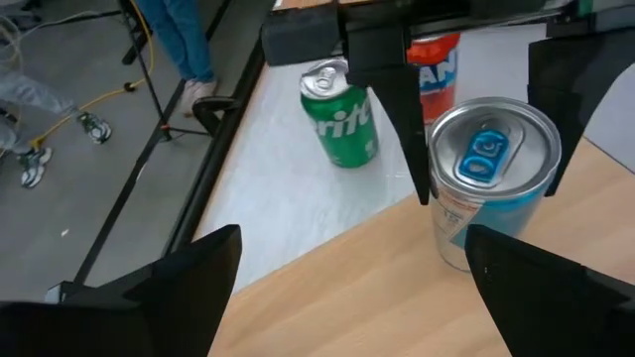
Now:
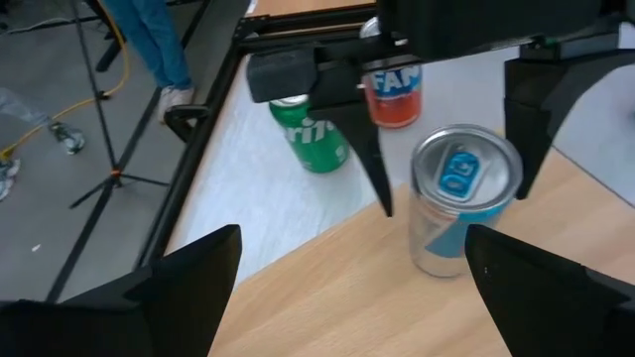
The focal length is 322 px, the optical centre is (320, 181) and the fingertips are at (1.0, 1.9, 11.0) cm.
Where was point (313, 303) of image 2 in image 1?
[340, 299]
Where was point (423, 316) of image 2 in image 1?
[454, 315]
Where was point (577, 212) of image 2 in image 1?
[623, 218]
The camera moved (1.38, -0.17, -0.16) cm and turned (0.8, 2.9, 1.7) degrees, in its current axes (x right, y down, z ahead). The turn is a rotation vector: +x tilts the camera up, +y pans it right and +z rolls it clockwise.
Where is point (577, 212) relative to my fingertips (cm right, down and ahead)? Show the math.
Same point in image 1: (623, 218)
Lens distortion: small
With the camera's turn undone = (623, 218) rotated by (-0.8, -2.9, -1.7) degrees = (595, 212)
Shift in x = 595 - 577 = 18 px
Pixels from centre = 595 - 320 = 275 px
Depth = (focal length * move right - pixels from centre * move ahead) / shift = (322 * 1.38 - 275 * (-0.16)) / 18 = (444.36 - (-44)) / 18 = 488.36 / 18 = 27.1 cm
Right of the camera: about 22.0 cm
Down from the camera: about 2.7 cm
Offset = (right, down, depth) - fingertips = (22.0, 2.7, 27.1) - (1.0, 1.9, 11.0) = (21.0, 0.8, 16.1) cm
Is that point where the fingertips would close? no
